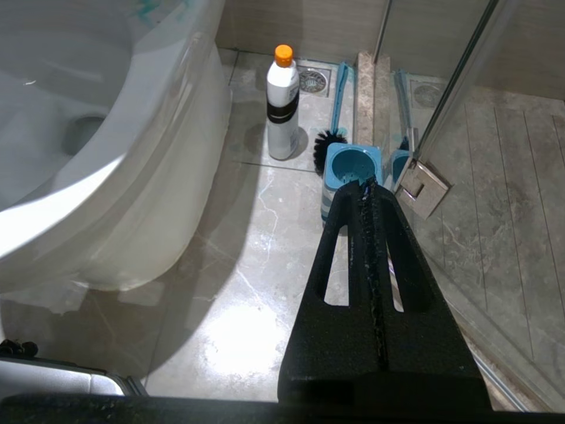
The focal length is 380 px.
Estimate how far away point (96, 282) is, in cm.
62.7
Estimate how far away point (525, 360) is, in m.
0.684
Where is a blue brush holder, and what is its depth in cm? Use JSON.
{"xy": [354, 161], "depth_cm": 72.1}
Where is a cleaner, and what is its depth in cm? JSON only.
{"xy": [283, 72], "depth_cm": 68.9}
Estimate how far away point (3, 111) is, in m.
0.549
